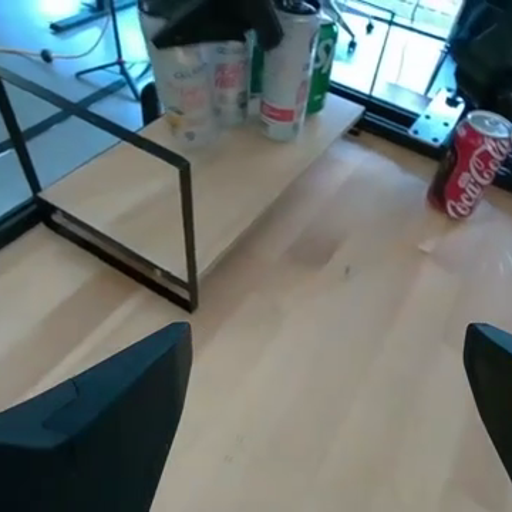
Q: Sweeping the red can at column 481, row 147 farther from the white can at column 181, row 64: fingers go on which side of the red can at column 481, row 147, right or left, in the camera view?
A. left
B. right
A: A
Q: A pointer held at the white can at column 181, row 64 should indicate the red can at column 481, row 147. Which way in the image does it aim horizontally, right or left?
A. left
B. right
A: B
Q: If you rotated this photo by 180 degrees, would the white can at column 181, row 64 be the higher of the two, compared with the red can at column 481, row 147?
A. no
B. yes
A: A
